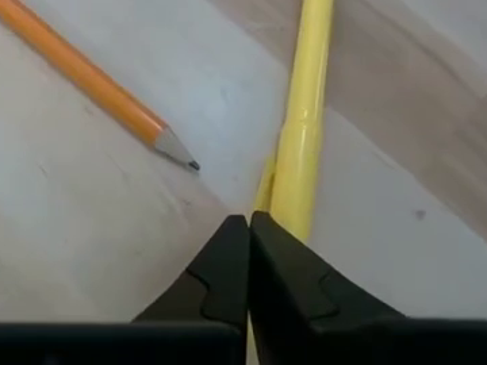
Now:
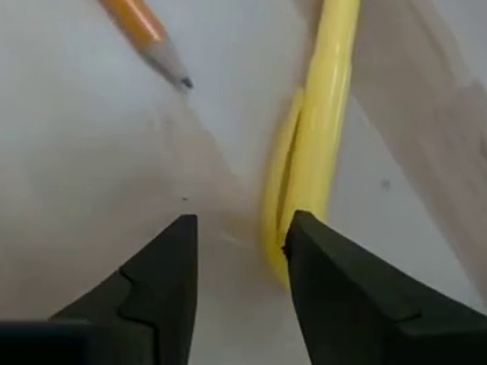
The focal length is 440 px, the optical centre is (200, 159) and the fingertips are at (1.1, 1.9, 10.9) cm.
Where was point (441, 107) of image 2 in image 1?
[463, 121]
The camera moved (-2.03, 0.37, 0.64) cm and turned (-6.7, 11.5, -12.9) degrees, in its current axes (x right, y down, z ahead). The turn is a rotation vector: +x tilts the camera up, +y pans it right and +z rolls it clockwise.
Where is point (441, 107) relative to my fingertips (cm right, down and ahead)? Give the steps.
Match in image 1: (463, 121)
Lens distortion: small
Corrected for the turn = (463, 121) rotated by (6.7, -11.5, 12.9) degrees = (364, 120)
Shift in x = 364 − 441 = -77 px
Pixels from centre = 364 − 200 = 164 px
Depth = (focal length × move right − pixels from centre × move ahead) ÷ shift = (440 × (-2.03) − 164 × 0.64) ÷ (-77) = (-893.2 − 104.96) ÷ (-77) = -998.16 ÷ (-77) = 13.0 cm
Right of the camera = (x − centre x) × depth ÷ focal length = (441 − 200) × 13.0 ÷ 440 = 7.1 cm
Down from the camera = (y − centre y) × depth ÷ focal length = (107 − 159) × 13.0 ÷ 440 = -1.5 cm
Offset = (right, down, depth) − fingertips = (7.1, -1.5, 13.0) − (1.1, 1.9, 10.9) = (6.0, -3.4, 2.1) cm
Is that point where the fingertips would close? no
